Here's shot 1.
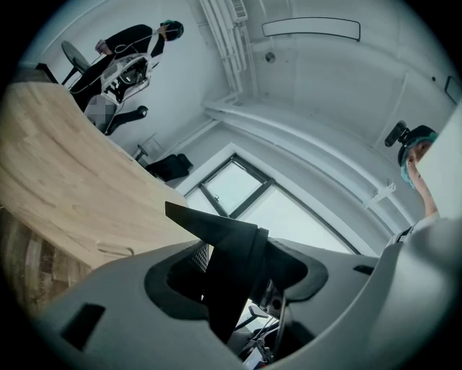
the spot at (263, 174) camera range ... 1.70 metres.
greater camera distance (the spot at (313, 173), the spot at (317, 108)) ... The spot at (317, 108).
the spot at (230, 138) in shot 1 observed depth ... 1.93 metres.
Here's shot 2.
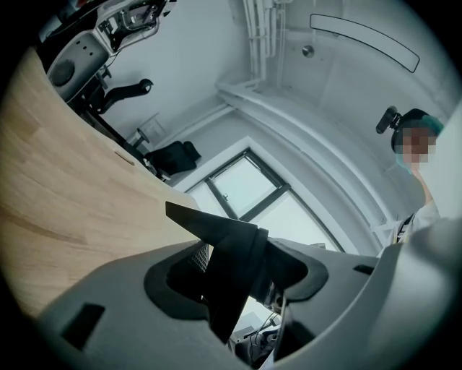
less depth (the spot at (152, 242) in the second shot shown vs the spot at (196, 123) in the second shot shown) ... The spot at (152, 242) in the second shot shown.
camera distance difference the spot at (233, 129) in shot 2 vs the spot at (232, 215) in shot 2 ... 0.24 metres.
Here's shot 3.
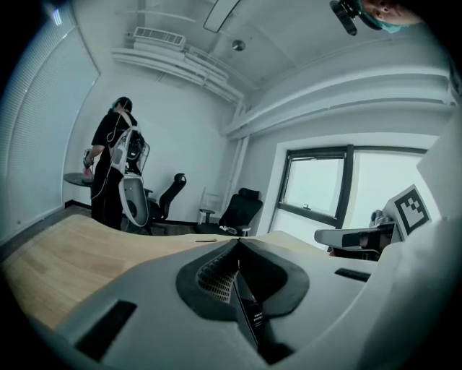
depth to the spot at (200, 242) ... 0.46 metres.
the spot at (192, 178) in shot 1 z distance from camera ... 1.79 metres.
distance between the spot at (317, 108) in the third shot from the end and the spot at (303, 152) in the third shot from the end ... 1.29 metres.
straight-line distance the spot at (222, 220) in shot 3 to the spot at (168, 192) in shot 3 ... 0.94 metres.
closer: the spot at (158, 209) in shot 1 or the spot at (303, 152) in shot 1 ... The spot at (158, 209) in shot 1.
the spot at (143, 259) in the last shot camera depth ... 0.25 metres.
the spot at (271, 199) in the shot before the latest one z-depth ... 1.44 metres.
